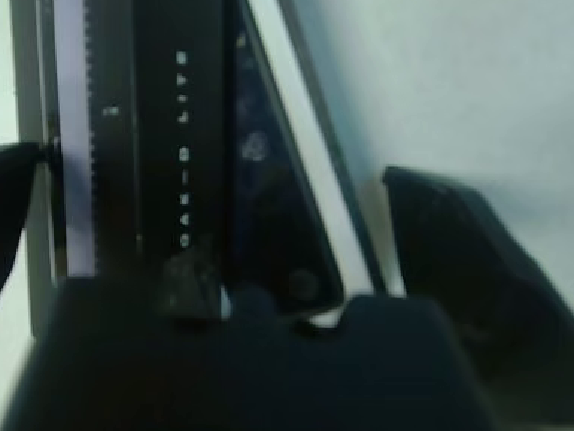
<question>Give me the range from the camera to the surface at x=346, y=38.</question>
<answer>0.111m</answer>
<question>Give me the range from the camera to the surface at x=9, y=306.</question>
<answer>0.133m</answer>
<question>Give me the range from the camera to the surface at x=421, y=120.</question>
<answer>0.113m</answer>
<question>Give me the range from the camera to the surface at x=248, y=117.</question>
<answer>0.103m</answer>
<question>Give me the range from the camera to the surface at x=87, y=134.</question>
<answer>0.093m</answer>
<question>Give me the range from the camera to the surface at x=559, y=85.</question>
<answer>0.110m</answer>
